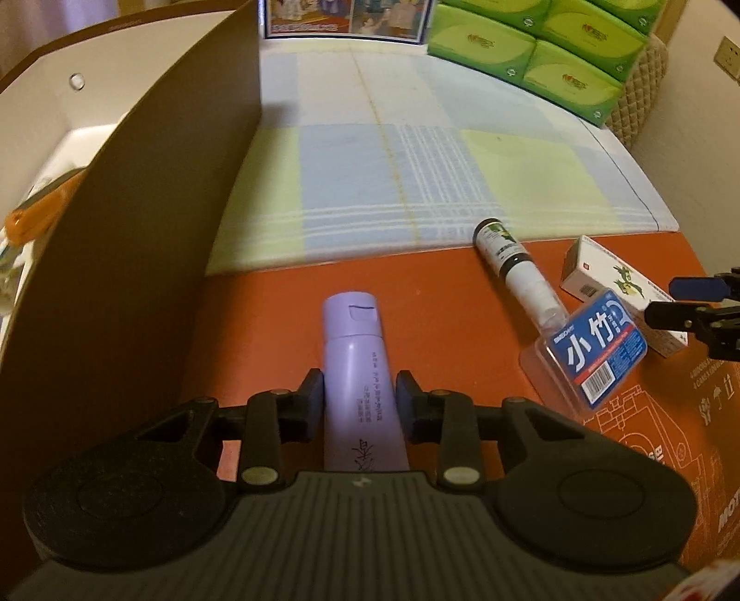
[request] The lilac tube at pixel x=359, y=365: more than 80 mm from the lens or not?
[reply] Yes.
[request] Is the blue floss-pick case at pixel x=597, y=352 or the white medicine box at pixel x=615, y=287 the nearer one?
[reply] The blue floss-pick case, I think.
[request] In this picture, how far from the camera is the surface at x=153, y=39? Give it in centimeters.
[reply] 18.5 cm or so.
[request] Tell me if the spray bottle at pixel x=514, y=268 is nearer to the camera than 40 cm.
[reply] Yes.
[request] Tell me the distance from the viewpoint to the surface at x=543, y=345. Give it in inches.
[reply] Somewhere near 6.5 in.
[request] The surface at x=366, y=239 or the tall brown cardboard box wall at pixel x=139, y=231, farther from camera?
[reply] That's the surface at x=366, y=239.
